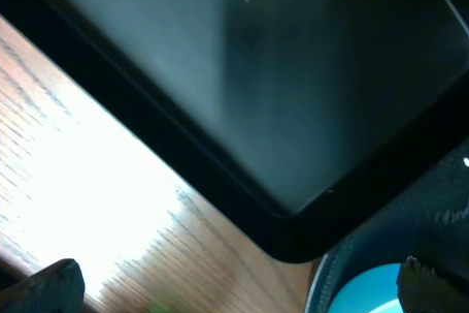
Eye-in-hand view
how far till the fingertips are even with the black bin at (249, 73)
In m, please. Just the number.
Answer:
0.132
